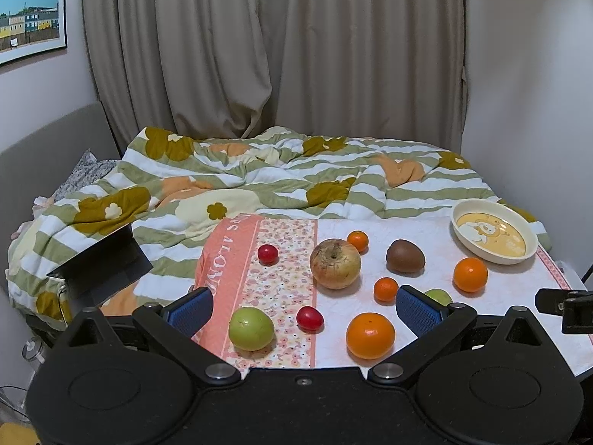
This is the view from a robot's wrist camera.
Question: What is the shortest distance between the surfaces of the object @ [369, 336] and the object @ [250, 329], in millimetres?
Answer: 84mm

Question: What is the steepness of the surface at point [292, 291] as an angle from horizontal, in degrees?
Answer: 0°

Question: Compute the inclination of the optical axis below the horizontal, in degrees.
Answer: 36°

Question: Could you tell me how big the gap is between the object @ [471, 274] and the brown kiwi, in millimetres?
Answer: 49mm

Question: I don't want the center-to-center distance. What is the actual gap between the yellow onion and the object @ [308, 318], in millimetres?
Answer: 40mm

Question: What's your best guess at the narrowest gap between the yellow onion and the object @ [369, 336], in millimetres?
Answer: 67mm

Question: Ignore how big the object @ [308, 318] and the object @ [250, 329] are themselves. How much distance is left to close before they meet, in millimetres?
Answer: 36mm

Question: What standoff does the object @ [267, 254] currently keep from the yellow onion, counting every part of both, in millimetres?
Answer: 73mm

